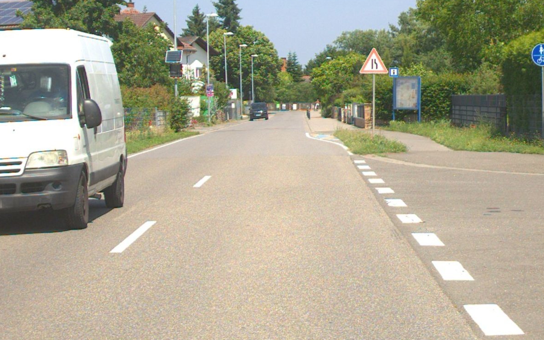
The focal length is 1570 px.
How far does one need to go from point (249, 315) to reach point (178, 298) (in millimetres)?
883

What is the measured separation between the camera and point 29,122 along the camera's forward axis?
62.3 feet

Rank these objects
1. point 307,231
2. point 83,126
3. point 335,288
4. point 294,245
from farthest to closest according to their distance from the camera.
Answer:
point 83,126, point 307,231, point 294,245, point 335,288

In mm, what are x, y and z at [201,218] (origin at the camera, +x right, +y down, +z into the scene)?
(-888, 606, 19842)

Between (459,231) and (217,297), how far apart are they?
658cm

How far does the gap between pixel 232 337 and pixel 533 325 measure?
208 cm

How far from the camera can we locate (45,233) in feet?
59.0

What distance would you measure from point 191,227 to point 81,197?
4.80ft

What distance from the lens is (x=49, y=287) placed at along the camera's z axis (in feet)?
41.6

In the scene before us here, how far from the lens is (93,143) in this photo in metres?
19.0

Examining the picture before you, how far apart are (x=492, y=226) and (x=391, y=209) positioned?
2691 millimetres

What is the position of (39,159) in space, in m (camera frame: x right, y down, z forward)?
(-2.74, -0.12, 18.62)

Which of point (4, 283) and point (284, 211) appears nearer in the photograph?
point (4, 283)

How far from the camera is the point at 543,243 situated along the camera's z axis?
1651cm

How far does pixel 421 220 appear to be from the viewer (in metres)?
19.4

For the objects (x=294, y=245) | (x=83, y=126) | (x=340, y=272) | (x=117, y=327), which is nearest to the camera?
(x=117, y=327)

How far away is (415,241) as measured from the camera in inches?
659

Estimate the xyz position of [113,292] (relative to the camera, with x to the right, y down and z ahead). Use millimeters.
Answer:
(-1230, 946, 12259)

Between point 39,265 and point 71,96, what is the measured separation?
5.90 m

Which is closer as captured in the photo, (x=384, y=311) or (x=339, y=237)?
(x=384, y=311)

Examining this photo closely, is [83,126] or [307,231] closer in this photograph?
[307,231]

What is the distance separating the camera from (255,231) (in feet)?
58.0

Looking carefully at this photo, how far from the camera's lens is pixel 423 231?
17755 millimetres
